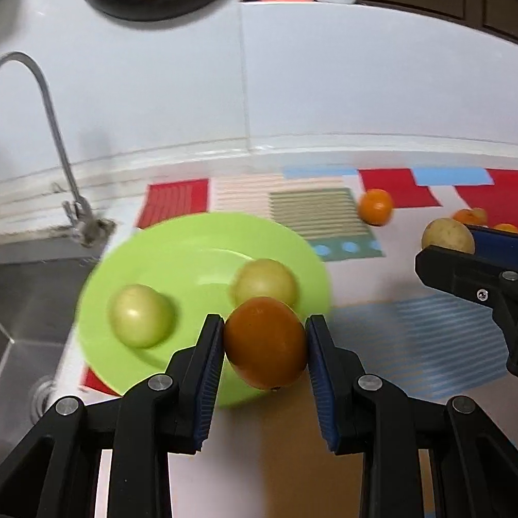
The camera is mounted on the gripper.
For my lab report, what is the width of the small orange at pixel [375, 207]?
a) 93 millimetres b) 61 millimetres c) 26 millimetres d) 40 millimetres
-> d
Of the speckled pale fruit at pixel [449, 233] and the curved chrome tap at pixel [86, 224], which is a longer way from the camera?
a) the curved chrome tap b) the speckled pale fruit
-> a
